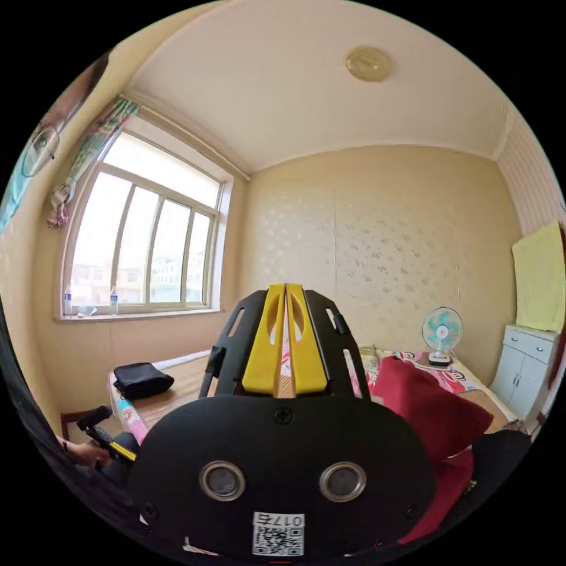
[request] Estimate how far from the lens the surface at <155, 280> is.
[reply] About 1.72 meters from the camera.
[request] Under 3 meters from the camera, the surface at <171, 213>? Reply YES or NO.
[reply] YES
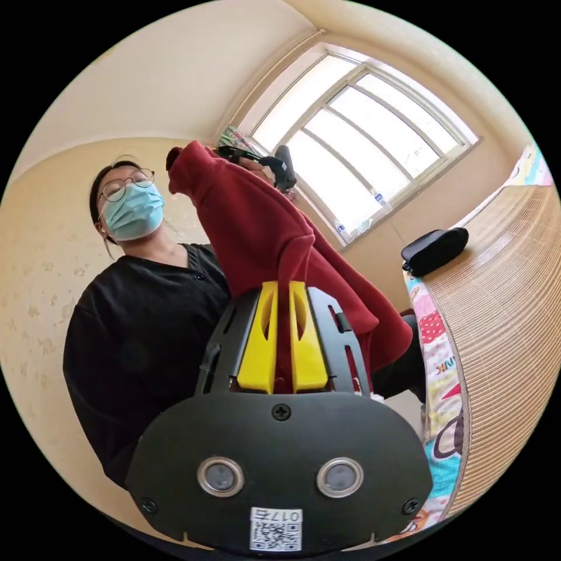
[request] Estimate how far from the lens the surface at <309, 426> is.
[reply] About 0.04 meters from the camera.
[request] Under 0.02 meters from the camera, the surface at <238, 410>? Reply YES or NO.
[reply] NO
